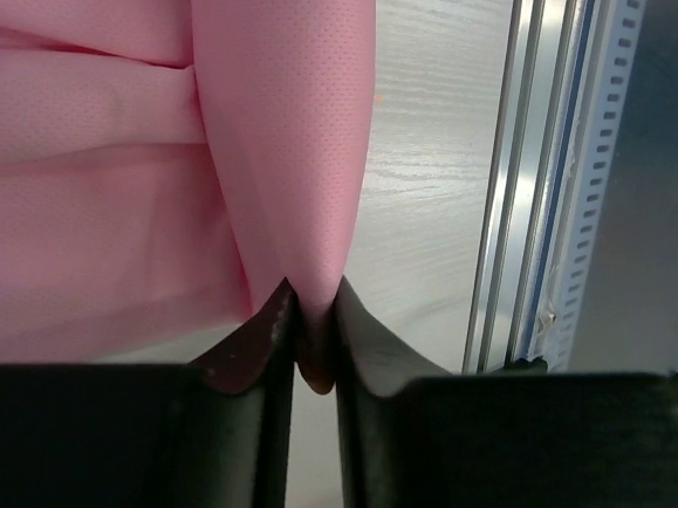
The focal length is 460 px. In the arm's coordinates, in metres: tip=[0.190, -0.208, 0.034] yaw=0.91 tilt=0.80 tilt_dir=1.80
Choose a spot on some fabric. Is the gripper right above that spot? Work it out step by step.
Fabric: pixel (152, 109)
Where the gripper would land: (270, 260)
Gap right in the picture ≈ -0.039 m
Gap up in the picture ≈ 0.056 m
Picture right, in the arm's axes = (cos(yaw), sin(yaw)) = (cos(0.91), sin(0.91)) = (0.614, 0.790)
Picture up, in the arm's axes = (-sin(yaw), cos(yaw)) = (-0.790, 0.614)
Move = gap right · picture right + gap up · picture up = -0.039 · (0.614, 0.790) + 0.056 · (-0.790, 0.614) = (-0.068, 0.004) m
Target = tip + move = (0.190, -0.208) + (-0.068, 0.004) = (0.122, -0.204) m
Distance to move = √((-0.068)² + 0.004²) = 0.068 m
Lined up (within 0.02 m)? 0.068 ≥ 0.02, so no
